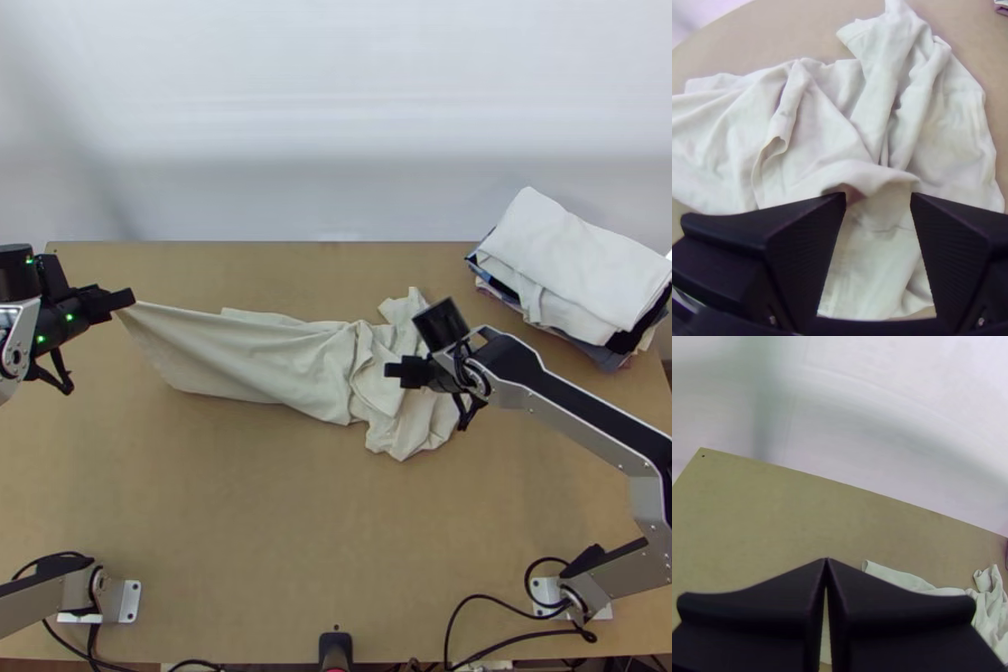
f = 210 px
the surface at (724, 179) distance from the t-shirt @ (817, 124):
12.9 centimeters
the surface at (941, 86) depth estimate:
16.2 centimeters
camera range to the t-shirt @ (817, 124):
17.6 centimeters
closer one (the surface at (743, 75), the surface at (724, 179)):
The surface at (724, 179)
the surface at (1005, 70) depth value:
15.3 centimeters
depth offset the surface at (714, 139) relative to the surface at (861, 105):
5.4 centimeters
the surface at (998, 15) camera depth:
15.7 centimeters
est. distance the surface at (861, 105) to the surface at (743, 75):
20.9 centimeters
